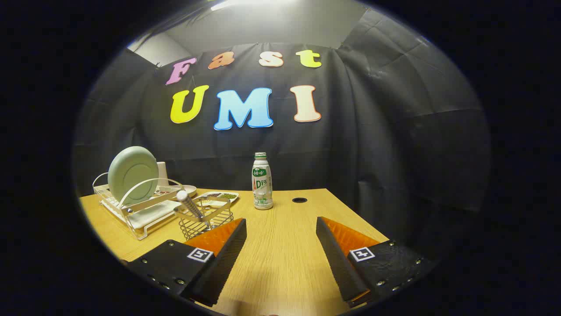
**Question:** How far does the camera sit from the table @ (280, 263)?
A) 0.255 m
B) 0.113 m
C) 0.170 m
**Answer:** C

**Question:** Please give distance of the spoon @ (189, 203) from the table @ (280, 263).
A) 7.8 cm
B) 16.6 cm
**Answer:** B

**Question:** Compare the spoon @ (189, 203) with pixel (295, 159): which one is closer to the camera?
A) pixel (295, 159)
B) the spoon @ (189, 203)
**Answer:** B

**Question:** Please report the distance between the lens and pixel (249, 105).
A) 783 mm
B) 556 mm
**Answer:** A

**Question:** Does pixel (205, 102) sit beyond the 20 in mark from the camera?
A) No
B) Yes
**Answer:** B

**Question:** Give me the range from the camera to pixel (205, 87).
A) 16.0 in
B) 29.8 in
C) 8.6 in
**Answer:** B

